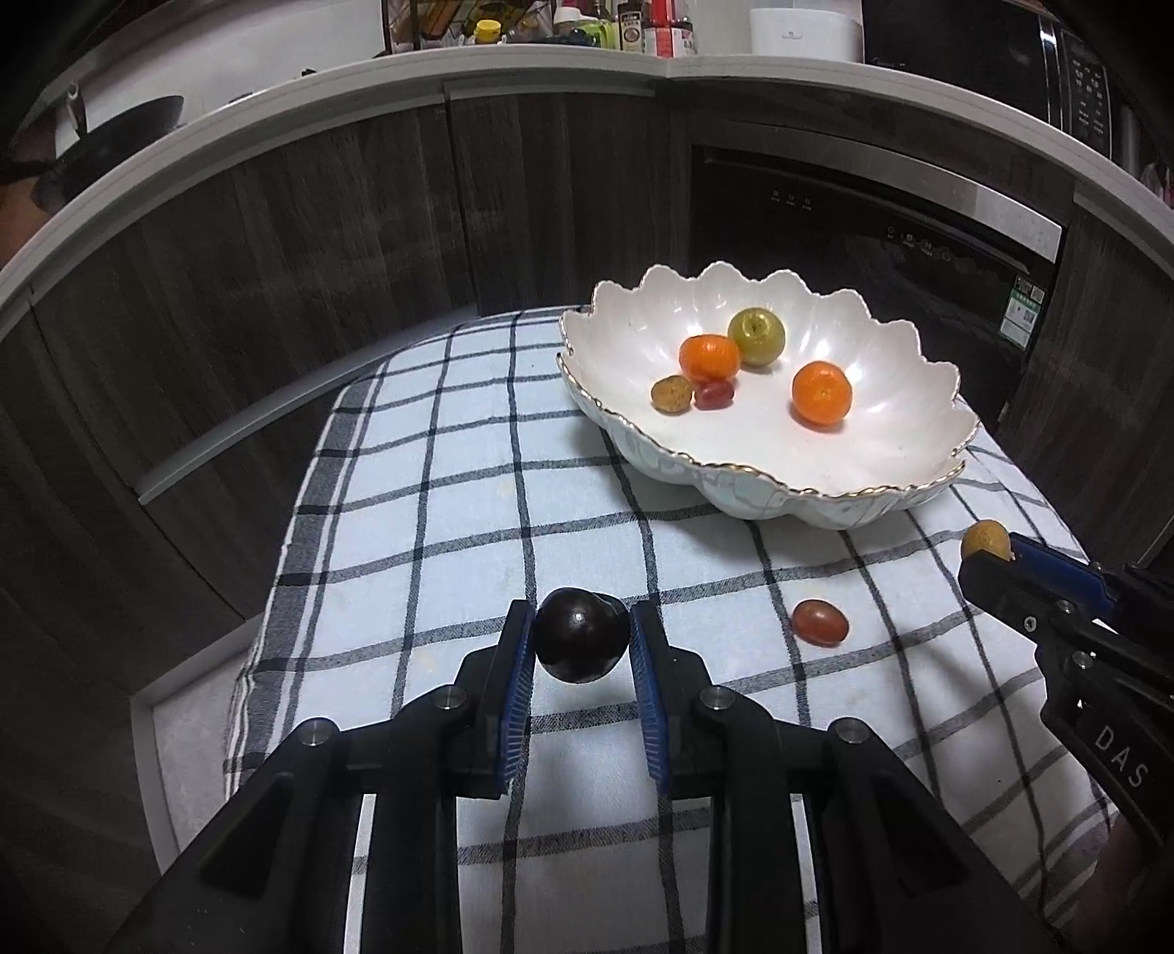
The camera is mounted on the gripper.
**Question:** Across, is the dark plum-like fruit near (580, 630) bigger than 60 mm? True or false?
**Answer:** False.

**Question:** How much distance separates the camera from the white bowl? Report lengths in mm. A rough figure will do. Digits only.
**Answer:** 314

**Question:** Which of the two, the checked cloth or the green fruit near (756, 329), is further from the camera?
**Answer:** green fruit

